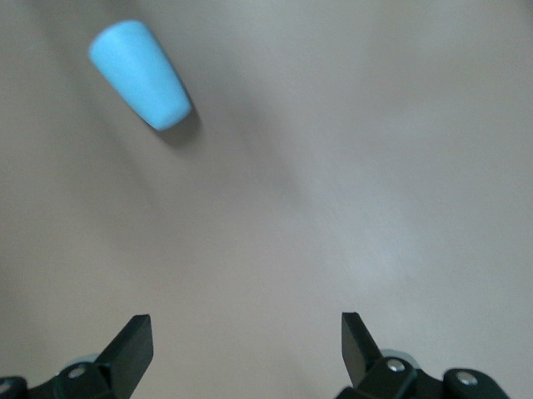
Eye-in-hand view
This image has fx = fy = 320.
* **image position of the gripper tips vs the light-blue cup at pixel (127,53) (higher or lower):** lower
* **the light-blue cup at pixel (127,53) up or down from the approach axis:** up
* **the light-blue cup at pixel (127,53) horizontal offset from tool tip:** 14.4cm to the left
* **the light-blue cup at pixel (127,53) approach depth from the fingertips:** 21.6cm
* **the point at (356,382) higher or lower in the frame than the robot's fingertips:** lower
